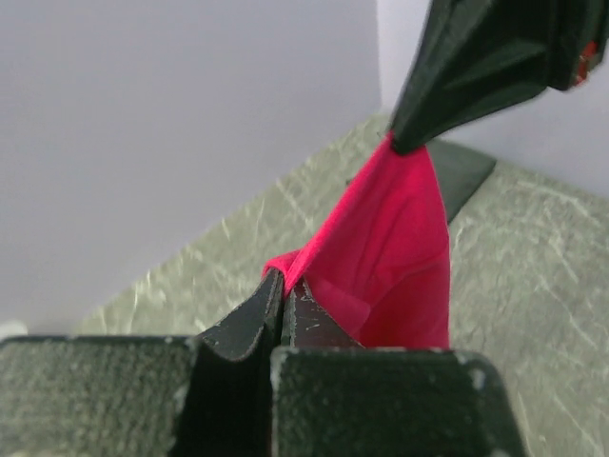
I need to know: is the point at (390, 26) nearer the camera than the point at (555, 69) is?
No.
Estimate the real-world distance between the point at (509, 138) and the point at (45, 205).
0.823 m.
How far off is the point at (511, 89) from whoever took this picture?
0.183 m.
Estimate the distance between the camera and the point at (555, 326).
0.509 m.
